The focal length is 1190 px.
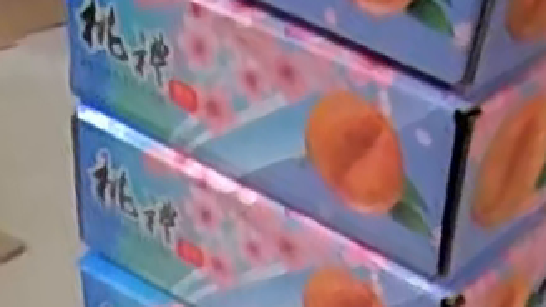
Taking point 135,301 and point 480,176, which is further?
point 135,301

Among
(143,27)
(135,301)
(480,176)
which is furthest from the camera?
(135,301)

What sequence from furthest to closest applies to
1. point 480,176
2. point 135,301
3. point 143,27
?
point 135,301 → point 143,27 → point 480,176

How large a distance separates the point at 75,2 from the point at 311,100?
0.150 meters

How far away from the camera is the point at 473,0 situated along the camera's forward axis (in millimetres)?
456

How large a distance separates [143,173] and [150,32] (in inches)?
3.37

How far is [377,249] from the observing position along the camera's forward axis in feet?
1.782

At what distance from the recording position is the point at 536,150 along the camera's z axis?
0.547 m

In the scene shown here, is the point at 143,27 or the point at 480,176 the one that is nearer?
the point at 480,176

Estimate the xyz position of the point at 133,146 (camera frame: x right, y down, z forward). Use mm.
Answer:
(-73, -3, 635)

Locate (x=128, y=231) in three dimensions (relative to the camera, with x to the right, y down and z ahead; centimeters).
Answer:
(-8.0, 4.4, 67.0)

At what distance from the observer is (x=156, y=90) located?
60.2cm

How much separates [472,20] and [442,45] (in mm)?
18

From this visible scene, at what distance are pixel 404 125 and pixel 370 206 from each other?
49mm

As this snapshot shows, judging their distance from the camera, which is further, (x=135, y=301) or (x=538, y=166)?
(x=135, y=301)

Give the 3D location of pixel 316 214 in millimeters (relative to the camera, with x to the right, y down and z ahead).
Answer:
(20, 29, 561)

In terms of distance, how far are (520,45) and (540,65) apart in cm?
2.9

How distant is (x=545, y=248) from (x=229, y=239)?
16.4cm

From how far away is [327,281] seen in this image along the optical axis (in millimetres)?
579

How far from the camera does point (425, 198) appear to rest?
0.508 m

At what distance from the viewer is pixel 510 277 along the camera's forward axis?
0.584m

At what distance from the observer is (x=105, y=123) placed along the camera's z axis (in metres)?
0.643

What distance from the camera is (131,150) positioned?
2.102ft
